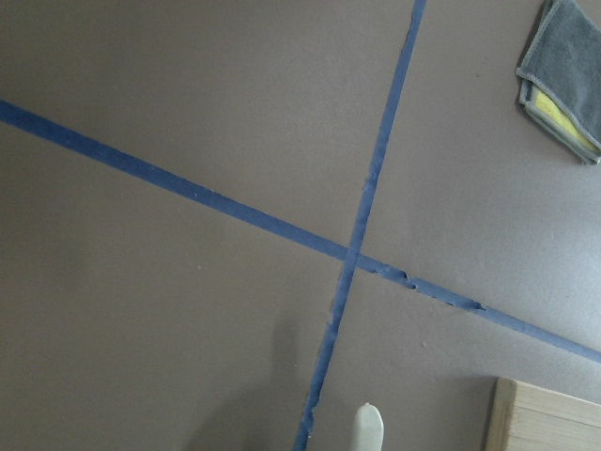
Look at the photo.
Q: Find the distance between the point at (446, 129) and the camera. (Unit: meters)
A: 0.350 m.
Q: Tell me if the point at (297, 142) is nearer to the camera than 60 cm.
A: Yes.
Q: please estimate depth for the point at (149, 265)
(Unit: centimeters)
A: 24.4 cm.
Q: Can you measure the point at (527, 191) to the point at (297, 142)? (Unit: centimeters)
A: 23.0 cm.
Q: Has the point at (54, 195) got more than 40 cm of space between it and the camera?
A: No.
